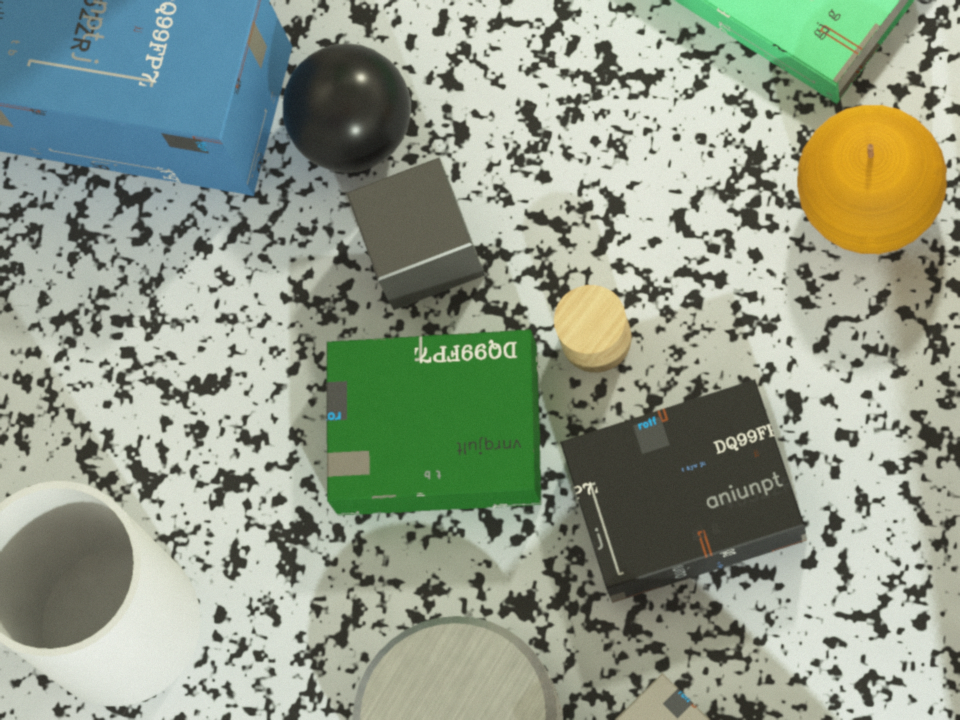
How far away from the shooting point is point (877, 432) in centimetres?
131.4

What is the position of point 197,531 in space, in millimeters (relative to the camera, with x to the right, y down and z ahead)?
(-123, 75, 1342)

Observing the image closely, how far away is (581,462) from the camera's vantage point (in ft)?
4.26

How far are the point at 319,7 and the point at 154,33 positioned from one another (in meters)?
0.10

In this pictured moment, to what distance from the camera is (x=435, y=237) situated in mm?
1321

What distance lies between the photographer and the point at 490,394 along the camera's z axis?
131.4cm

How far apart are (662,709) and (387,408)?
0.19 meters

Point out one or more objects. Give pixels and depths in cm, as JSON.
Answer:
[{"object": "block", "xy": [415, 234], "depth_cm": 132.2}, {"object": "box", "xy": [433, 423], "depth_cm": 131.4}]

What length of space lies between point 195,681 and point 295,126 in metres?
0.24

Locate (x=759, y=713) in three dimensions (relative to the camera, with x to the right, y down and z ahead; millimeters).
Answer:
(116, 147, 1286)

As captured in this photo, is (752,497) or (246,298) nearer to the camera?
(752,497)

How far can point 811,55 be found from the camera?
4.410 feet

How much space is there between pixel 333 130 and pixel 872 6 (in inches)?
9.50

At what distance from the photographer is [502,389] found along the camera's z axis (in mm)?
1314

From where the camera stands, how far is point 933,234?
1337mm

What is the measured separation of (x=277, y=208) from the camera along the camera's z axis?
1381 mm
